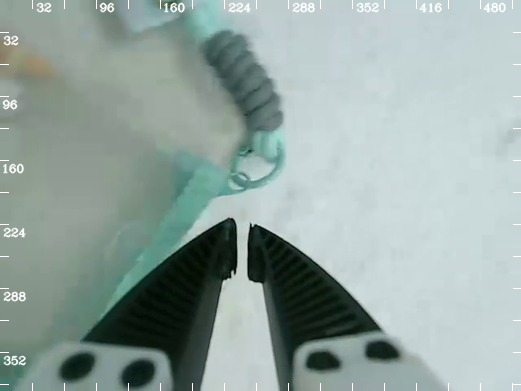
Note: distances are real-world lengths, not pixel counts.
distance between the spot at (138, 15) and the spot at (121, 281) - 10.7cm
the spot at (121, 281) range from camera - 15.5cm
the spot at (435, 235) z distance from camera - 18.4cm
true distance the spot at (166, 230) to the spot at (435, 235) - 13.0cm
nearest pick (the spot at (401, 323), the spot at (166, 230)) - The spot at (166, 230)
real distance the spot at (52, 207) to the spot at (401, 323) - 16.8cm
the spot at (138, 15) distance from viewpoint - 14.4cm
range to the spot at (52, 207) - 14.6cm
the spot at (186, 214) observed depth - 15.7cm
